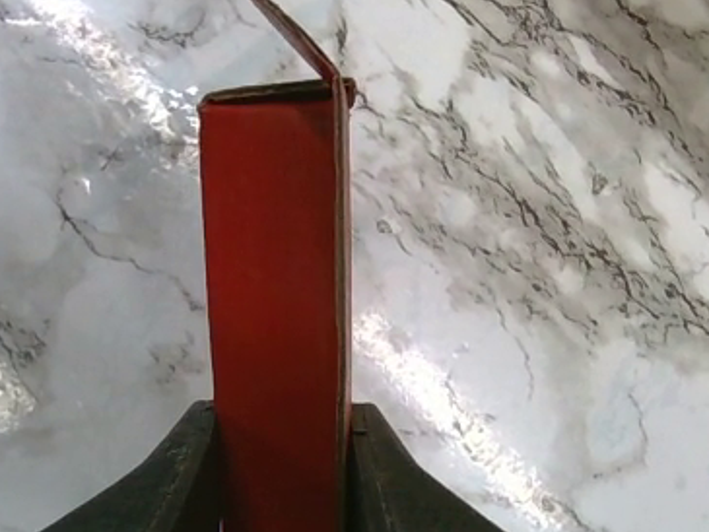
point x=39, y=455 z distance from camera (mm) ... 209
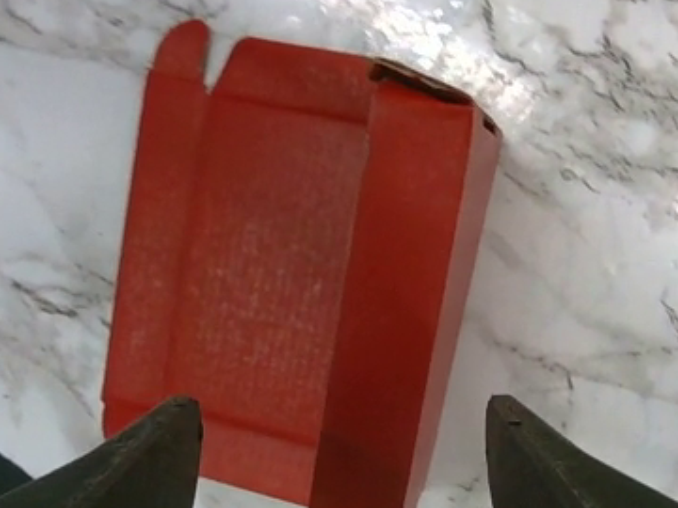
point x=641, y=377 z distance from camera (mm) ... 235
